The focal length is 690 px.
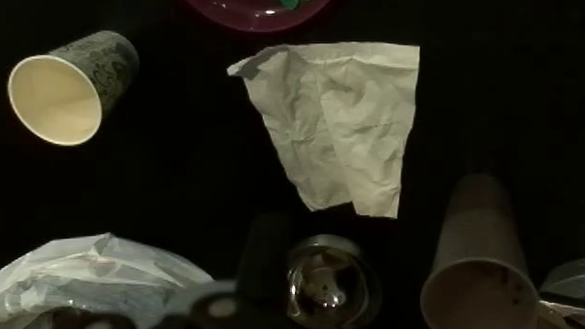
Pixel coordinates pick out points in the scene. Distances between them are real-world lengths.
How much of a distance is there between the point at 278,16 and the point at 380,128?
0.148 metres

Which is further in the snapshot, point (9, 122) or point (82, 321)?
point (9, 122)

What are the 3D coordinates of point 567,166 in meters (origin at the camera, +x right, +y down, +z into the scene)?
(0.273, 0.002, 0.668)

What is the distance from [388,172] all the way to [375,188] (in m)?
0.024

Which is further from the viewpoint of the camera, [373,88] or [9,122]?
[9,122]

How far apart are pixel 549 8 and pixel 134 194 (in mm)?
492

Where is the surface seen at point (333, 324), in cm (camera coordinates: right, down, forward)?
(4.7, 18.0, 77.3)

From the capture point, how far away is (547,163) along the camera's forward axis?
2.204 ft

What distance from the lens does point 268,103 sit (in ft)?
2.316

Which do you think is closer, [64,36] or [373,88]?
[373,88]

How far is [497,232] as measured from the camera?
593mm

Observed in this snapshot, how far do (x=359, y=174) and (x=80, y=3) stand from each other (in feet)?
1.079

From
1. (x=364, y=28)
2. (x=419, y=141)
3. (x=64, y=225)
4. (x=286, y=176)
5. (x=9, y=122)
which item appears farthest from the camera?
(x=64, y=225)

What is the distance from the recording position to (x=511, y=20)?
0.614 meters

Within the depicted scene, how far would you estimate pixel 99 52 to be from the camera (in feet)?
2.151

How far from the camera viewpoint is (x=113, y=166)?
2.620 feet

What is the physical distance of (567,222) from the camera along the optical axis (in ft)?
2.291

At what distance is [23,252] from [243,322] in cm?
86.1

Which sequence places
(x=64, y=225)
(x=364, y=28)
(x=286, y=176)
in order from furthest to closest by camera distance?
1. (x=64, y=225)
2. (x=286, y=176)
3. (x=364, y=28)

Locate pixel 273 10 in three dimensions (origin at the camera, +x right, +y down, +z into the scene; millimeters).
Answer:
(-17, -145, 656)

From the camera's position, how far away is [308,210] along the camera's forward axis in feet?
2.507

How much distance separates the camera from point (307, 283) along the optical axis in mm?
760

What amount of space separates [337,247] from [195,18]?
0.276 metres
